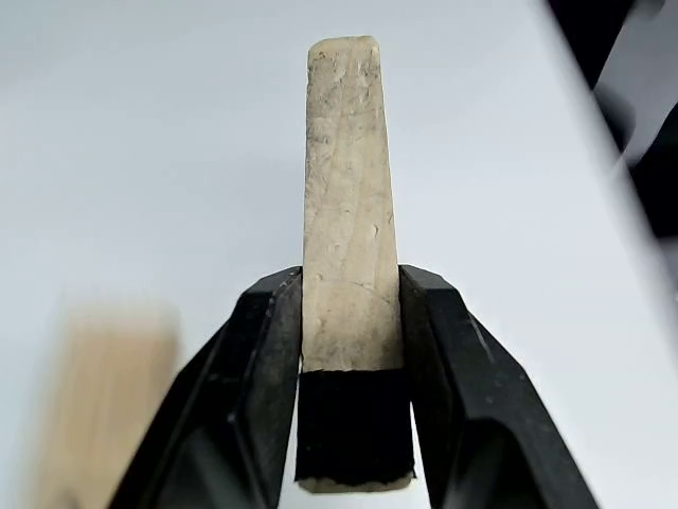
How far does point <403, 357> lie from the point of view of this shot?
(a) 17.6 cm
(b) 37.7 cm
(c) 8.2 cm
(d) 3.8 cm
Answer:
(c)
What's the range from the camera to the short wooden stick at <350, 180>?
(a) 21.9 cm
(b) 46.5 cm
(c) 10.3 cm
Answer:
(c)
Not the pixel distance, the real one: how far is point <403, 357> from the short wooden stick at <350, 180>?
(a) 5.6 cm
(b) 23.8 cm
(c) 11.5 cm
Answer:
(a)
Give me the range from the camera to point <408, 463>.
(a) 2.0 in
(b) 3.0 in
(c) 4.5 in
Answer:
(b)
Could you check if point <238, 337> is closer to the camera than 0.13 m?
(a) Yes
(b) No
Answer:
(a)
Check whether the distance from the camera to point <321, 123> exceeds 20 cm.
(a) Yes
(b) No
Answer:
(b)
